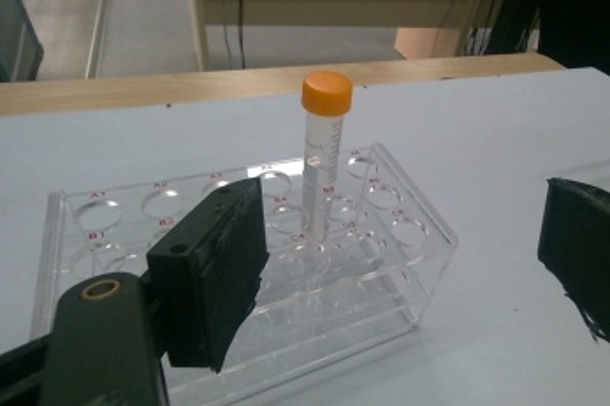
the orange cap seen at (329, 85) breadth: 20 mm
